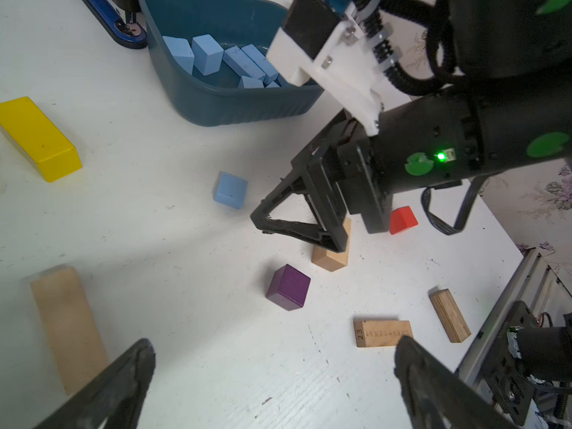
range to point [317, 387] (inches): 9.3
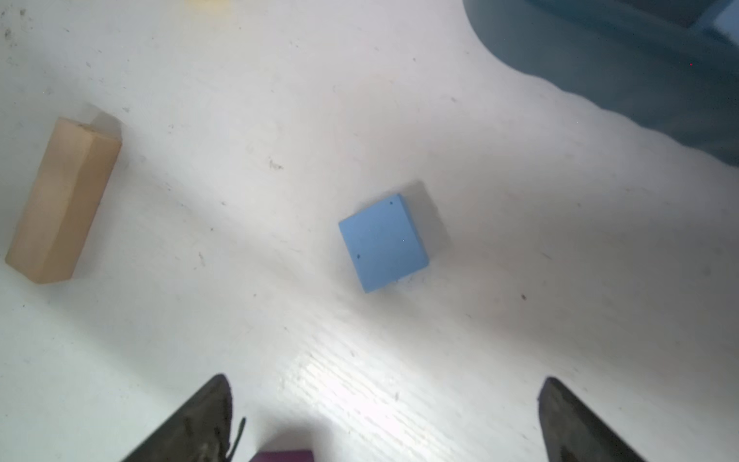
range to point [313, 428] (inches): 6.1
